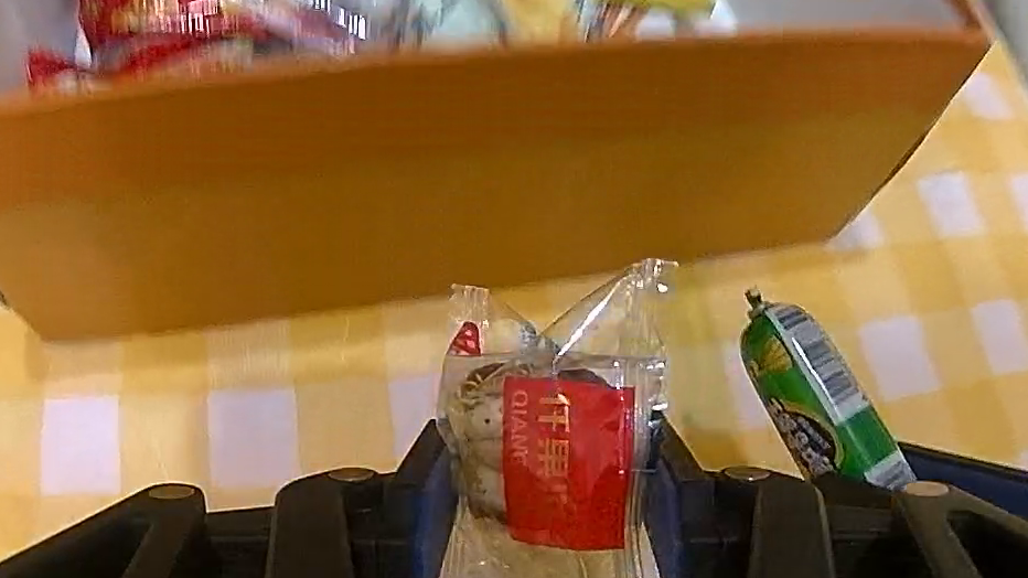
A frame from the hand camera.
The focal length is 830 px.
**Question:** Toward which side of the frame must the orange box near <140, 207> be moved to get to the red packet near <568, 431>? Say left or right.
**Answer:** Right

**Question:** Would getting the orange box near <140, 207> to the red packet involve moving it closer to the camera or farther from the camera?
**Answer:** Closer

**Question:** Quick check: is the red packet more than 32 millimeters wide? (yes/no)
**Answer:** No

